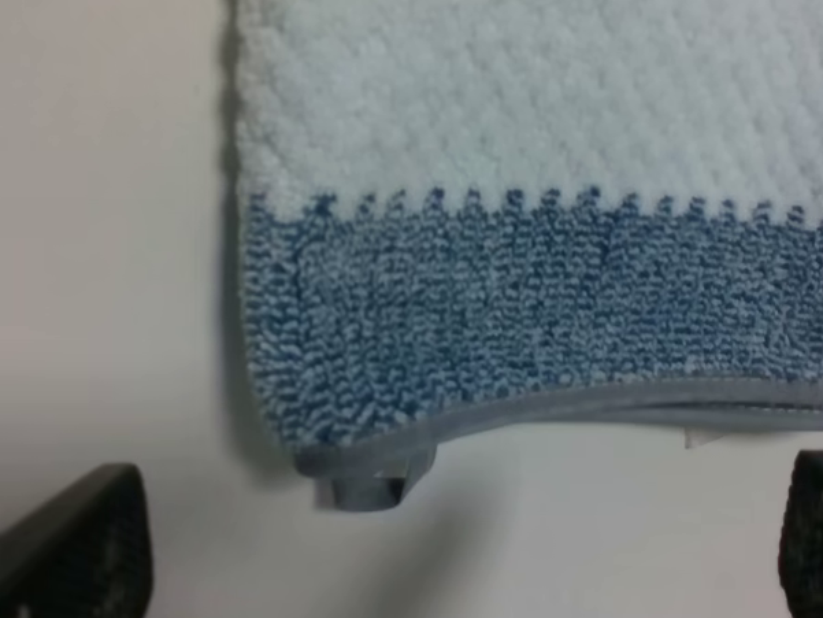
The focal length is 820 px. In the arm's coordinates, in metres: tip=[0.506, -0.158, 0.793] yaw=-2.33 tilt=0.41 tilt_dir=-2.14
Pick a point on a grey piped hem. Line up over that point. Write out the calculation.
Grey piped hem: pixel (753, 406)
Going straight down, the gripper lands at: (382, 423)
Offset right in the image: about 0.096 m
Offset up in the image: about -0.017 m (as if seen from straight overhead; perspective puts the point's pixel above the landing spot)
Image right, in the arm's axes = (cos(yaw), sin(yaw)) = (cos(-2.33), sin(-2.33)) = (-0.688, -0.725)
Image up, in the arm's axes = (-sin(yaw), cos(yaw)) = (0.725, -0.688)
Move = offset right * image right + offset up * image up = 0.096 * (-0.688, -0.725) + (-0.017) * (0.725, -0.688) = (-0.078, -0.058) m
Target = tip + move = (0.506, -0.158) + (-0.078, -0.058) = (0.428, -0.216) m
Length of the move = sqrt((-0.078)^2 + (-0.058)^2) = 0.097 m
Already lined up (within 0.02 m)? 0.097 >= 0.02, so no
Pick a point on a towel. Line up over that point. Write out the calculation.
Towel: pixel (540, 198)
Going straight down, the gripper lands at: (382, 423)
Offset right in the image: about 0.038 m
Offset up in the image: about 0.037 m
Image right, in the arm's axes = (cos(yaw), sin(yaw)) = (cos(-2.33), sin(-2.33)) = (-0.688, -0.725)
Image up, in the arm's axes = (-sin(yaw), cos(yaw)) = (0.725, -0.688)
Move = offset right * image right + offset up * image up = 0.038 * (-0.688, -0.725) + 0.037 * (0.725, -0.688) = (0.001, -0.053) m
Target = tip + move = (0.506, -0.158) + (0.001, -0.053) = (0.507, -0.211) m
Length of the move = sqrt(0.001^2 + (-0.053)^2) = 0.053 m
Already lined up (within 0.02 m)? 0.053 >= 0.02, so no
